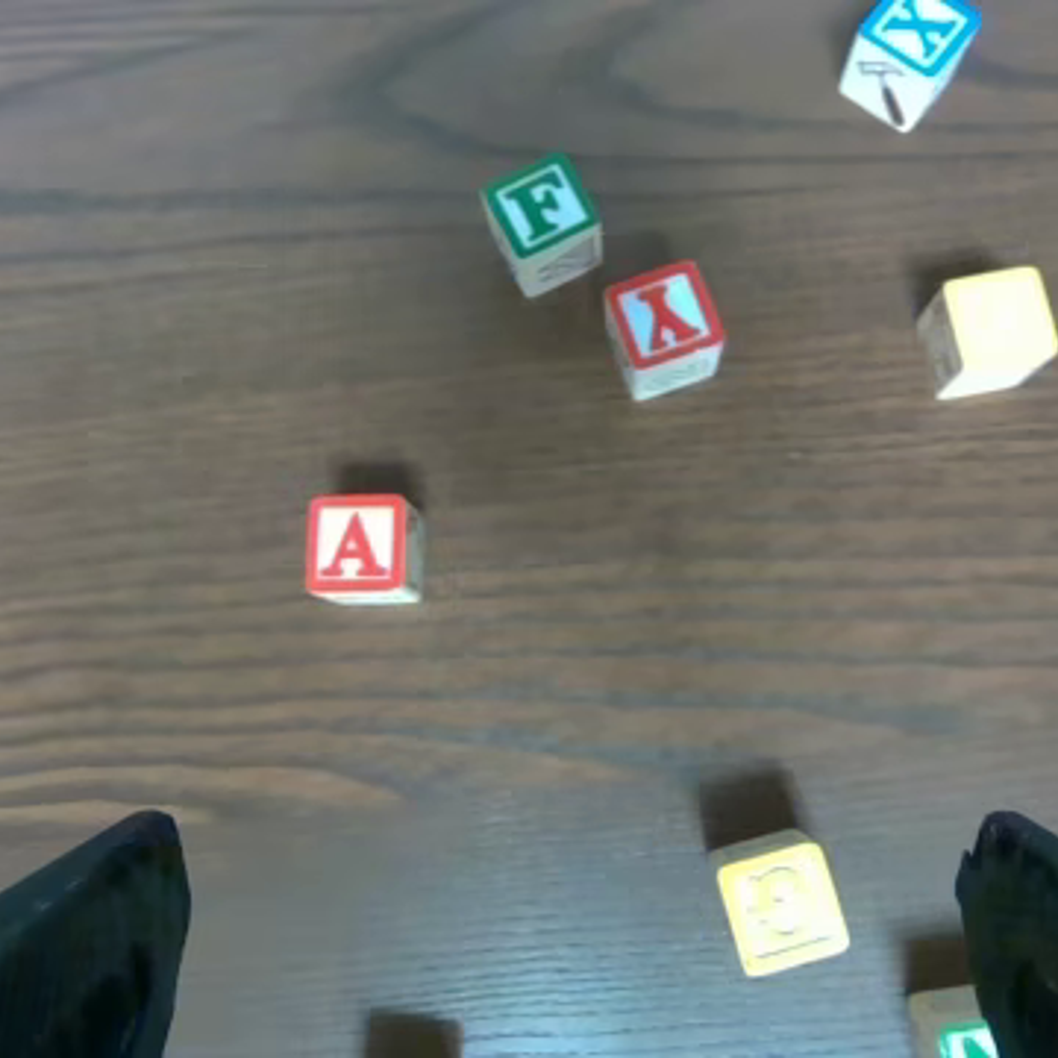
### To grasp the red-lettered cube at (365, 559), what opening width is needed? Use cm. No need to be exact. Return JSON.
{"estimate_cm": 3}

